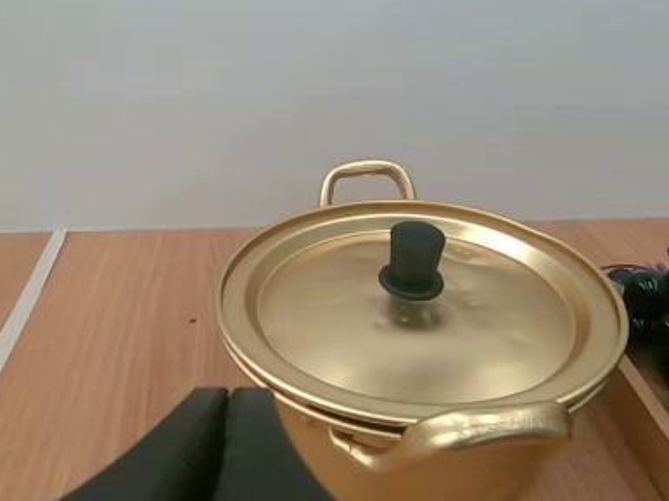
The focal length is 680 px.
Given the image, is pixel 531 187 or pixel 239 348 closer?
pixel 239 348

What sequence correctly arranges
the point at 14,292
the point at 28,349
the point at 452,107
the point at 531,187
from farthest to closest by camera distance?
the point at 531,187 > the point at 452,107 > the point at 14,292 > the point at 28,349

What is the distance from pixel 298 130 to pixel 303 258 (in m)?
0.17

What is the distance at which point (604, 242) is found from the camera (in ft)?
1.58

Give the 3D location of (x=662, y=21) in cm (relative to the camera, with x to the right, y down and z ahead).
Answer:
(21.2, -14.8, 44.1)

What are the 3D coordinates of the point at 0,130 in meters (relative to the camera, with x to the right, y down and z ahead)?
(-0.223, -0.080, 0.438)

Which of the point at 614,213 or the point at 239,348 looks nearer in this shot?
the point at 239,348

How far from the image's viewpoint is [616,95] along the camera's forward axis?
464 mm

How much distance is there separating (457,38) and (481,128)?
2.60 inches

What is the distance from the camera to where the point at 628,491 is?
0.29 m

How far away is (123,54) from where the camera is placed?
1.377 feet

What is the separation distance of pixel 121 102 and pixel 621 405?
1.125 feet

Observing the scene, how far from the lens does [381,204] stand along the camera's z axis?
35.4cm

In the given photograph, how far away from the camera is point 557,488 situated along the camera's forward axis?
0.952 feet

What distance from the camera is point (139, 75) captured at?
1.402 feet

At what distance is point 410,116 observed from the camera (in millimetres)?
459

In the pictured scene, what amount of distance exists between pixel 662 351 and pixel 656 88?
221mm

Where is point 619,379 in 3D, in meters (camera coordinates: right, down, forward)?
(0.135, 0.061, 0.324)

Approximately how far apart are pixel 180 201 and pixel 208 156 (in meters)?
0.04

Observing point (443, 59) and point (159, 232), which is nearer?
point (443, 59)

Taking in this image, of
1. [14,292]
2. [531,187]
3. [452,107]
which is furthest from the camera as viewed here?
[531,187]

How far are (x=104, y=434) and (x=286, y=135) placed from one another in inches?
9.20

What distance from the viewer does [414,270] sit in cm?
27.5
